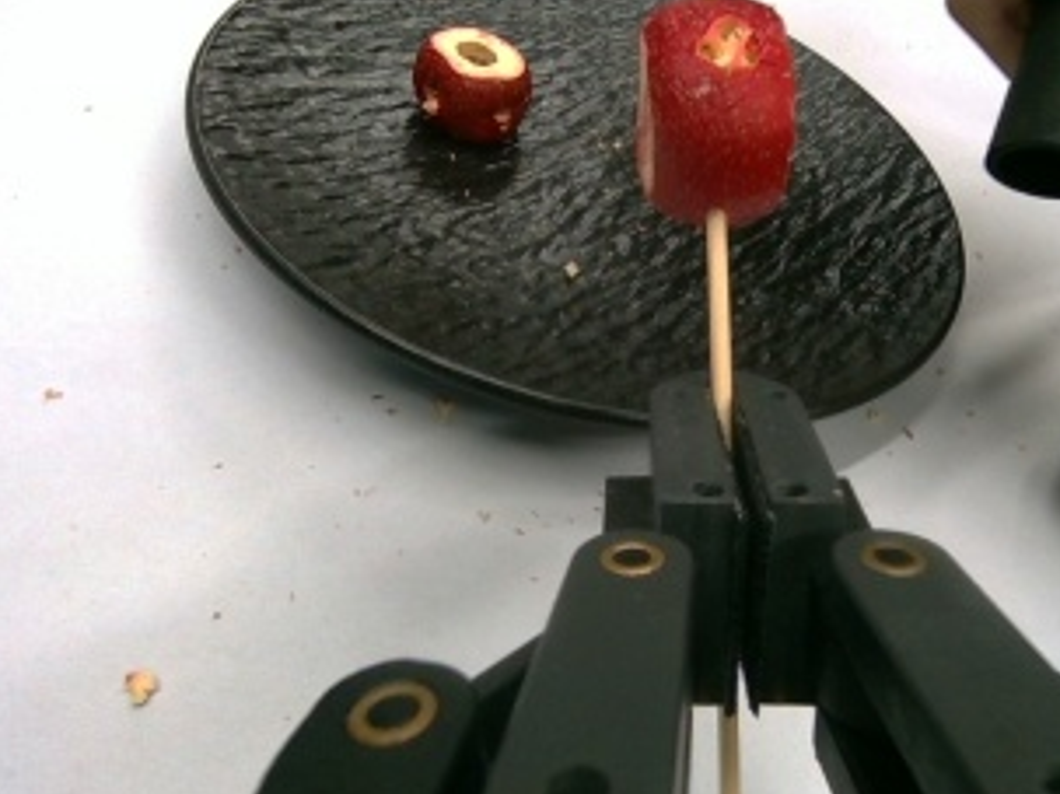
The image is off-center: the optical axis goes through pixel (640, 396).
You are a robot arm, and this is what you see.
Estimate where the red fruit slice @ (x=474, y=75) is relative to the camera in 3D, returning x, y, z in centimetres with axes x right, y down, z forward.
(-4.3, -8.3, 19.6)
